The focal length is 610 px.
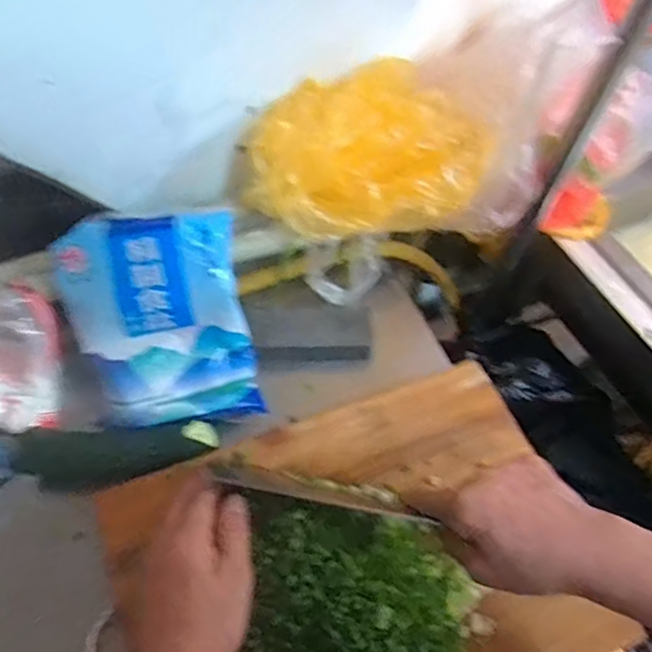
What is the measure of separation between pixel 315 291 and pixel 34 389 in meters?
0.27

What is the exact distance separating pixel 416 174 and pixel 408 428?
221 mm

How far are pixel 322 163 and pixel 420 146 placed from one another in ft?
0.28

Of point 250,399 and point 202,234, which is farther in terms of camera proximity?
point 250,399

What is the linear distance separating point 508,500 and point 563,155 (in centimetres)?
32.1

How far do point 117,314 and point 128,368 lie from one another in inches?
1.84

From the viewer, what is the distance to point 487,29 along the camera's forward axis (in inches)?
23.65

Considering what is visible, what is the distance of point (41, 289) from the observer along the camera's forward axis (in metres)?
0.50

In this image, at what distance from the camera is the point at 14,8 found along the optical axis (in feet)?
1.34

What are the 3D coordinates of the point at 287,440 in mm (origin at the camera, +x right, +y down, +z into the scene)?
(-33, 99, 524)

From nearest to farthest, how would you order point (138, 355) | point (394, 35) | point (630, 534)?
1. point (630, 534)
2. point (138, 355)
3. point (394, 35)

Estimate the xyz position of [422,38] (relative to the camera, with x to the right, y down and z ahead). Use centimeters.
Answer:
(9.2, -27.4, 58.1)

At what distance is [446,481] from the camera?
518 mm

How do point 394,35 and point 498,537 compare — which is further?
point 394,35

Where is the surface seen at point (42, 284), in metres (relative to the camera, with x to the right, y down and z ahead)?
(-0.231, -0.034, 0.497)

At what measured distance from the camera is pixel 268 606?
0.41 meters

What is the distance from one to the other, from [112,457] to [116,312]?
0.13 metres

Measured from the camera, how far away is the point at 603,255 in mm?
640

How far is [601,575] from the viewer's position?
34.9 cm

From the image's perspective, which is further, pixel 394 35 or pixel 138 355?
pixel 394 35

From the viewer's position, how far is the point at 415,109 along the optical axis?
1.643 ft

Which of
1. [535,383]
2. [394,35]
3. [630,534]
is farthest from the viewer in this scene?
[535,383]

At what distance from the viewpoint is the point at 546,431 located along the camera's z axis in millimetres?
749
